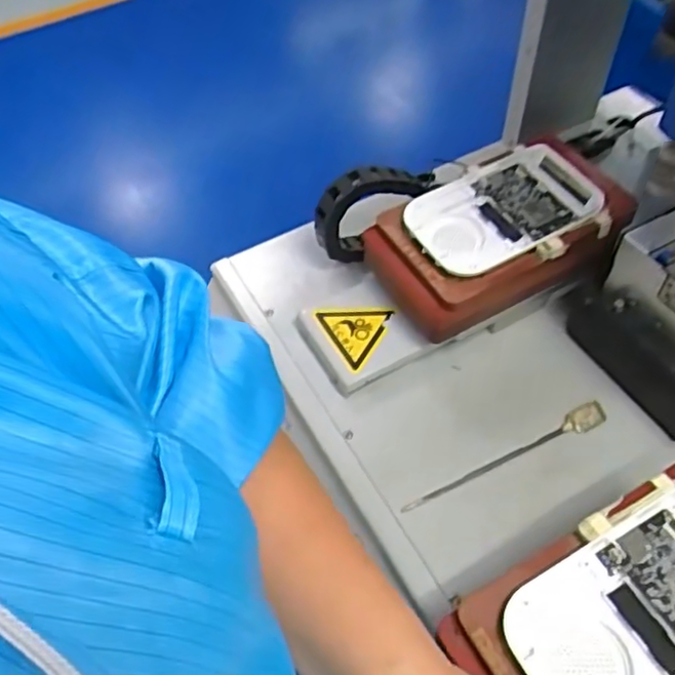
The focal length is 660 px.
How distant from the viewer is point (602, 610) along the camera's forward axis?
39.1 cm

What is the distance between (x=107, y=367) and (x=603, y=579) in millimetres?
327

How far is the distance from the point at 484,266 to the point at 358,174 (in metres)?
0.153

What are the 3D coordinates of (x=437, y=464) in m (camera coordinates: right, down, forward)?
(0.081, 0.103, 0.535)

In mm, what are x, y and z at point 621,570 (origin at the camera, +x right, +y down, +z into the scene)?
(173, 142, 401)

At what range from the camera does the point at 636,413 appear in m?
0.558

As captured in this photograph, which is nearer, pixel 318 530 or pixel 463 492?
pixel 318 530

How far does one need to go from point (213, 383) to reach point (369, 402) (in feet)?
0.903

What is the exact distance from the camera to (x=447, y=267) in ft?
1.801

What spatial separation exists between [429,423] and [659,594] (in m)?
0.216

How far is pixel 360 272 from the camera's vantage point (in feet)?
2.197

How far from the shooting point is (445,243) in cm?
56.3

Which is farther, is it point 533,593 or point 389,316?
point 389,316

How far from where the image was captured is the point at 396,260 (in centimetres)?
57.3

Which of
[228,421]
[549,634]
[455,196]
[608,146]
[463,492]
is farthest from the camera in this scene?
[608,146]

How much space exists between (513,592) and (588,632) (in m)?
0.047

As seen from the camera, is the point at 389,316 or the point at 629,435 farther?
the point at 389,316

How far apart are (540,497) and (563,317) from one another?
0.594 feet

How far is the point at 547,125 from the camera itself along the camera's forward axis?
769mm

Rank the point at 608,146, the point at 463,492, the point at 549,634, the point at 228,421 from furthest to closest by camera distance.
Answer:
the point at 608,146
the point at 463,492
the point at 549,634
the point at 228,421

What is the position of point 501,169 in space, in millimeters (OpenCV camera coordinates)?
(151, -154, 606)

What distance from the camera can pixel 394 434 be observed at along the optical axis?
1.812 ft

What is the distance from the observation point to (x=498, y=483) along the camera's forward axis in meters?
0.533
